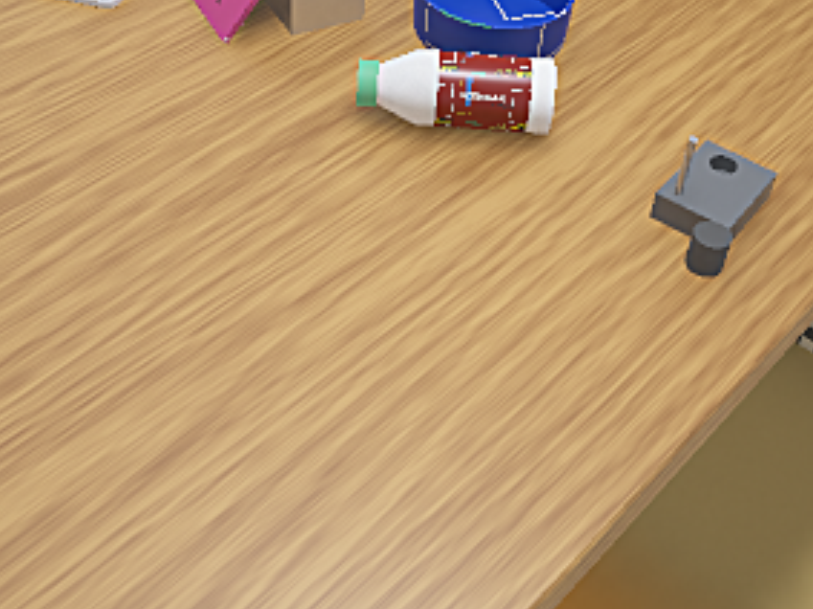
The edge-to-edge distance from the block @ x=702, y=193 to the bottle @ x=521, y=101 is 3 in.
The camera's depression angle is 46 degrees.
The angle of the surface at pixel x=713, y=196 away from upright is 90 degrees.
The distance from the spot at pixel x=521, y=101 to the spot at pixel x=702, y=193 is 5 in.
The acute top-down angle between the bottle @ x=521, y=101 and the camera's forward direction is 88 degrees.
